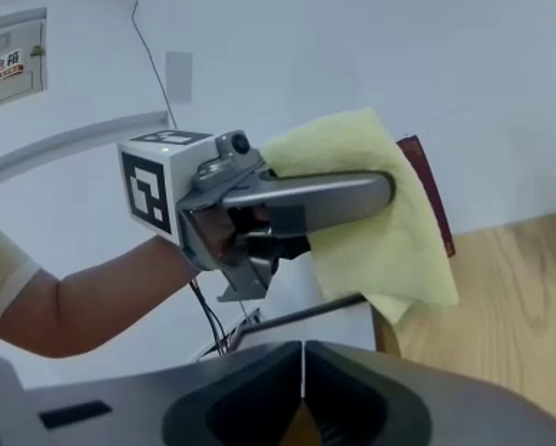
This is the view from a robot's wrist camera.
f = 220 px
Of point (417,357) and point (423,136), the camera is farther from point (423,136).
Point (336,251) lies at roughly 15.6 centimeters from the camera.
By my estimate, point (387,108) is 36.8 centimeters from the camera.
The image puts point (314,134) at a depth of 12.5 centimeters.
